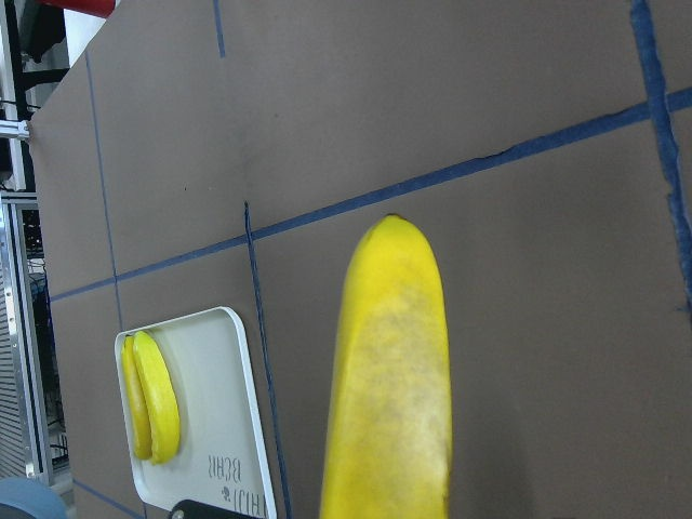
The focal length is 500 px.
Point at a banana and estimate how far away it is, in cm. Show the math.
Pixel: (387, 460)
Edge pixels: (334, 364), (449, 372)
Span in the image = sqrt((449 - 334)^2 + (372 - 364)^2) = 115 px
Physical span ≈ 3.3 cm
Distance = focal length * physical span / span in the image = 500 * 3.3 / 115 = 14.3 cm
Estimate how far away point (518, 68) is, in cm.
32.6
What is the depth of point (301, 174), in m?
0.485
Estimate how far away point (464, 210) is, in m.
0.361
